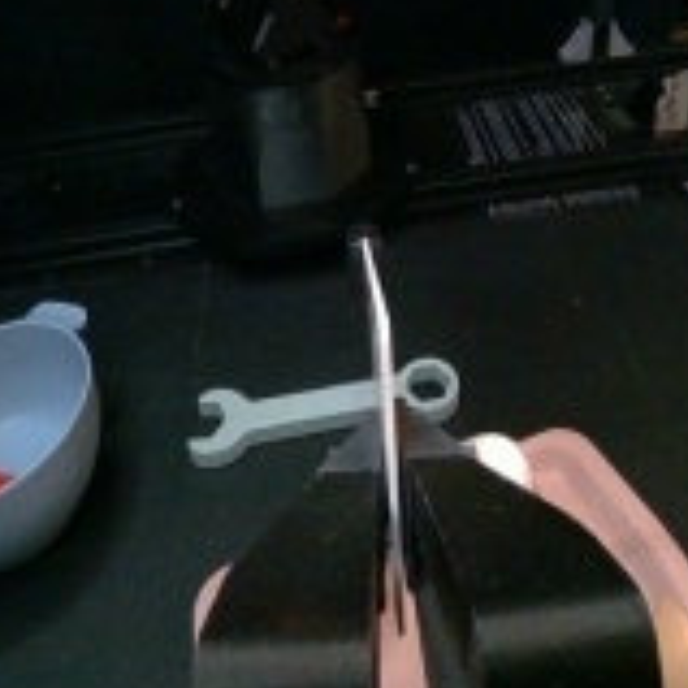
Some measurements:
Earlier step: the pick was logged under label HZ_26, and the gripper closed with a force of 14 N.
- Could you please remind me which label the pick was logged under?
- Label HZ_26
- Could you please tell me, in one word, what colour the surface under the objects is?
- Black
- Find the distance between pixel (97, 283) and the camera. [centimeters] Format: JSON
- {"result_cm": 56.2}
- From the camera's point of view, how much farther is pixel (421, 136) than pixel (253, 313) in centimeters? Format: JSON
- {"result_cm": 17.0}
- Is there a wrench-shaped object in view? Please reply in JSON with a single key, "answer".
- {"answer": "yes"}
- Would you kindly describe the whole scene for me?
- A dark gripper reaches in from the bottom of the view, above a pink object that it partly hides. Beyond its tips, a pale wrench-shaped object lies on a dark surface, with a light blue bowl holding something red at the left edge. The background is dark, with black equipment and rails.
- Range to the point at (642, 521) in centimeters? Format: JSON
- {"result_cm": 35.0}
